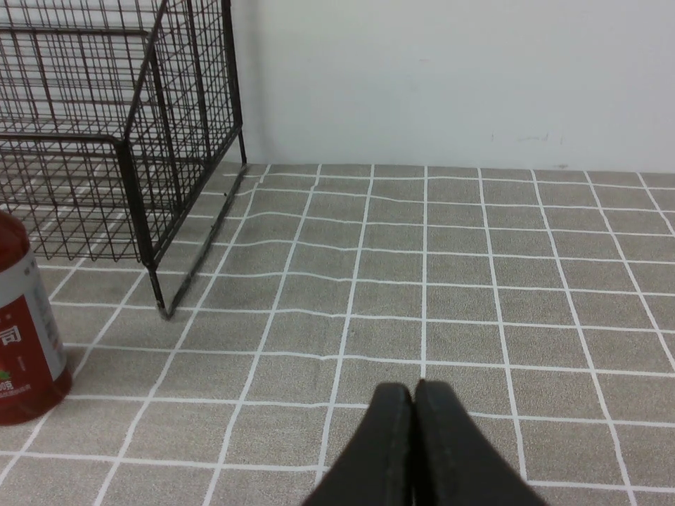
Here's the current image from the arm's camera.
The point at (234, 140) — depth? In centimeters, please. 57.7cm.
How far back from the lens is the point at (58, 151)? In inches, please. 24.9in.
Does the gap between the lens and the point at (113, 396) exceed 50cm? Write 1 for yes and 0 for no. 0
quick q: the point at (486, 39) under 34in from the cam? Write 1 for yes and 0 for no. 1
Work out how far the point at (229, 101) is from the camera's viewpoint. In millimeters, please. 569mm.
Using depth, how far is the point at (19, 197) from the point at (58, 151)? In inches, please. 3.3in.
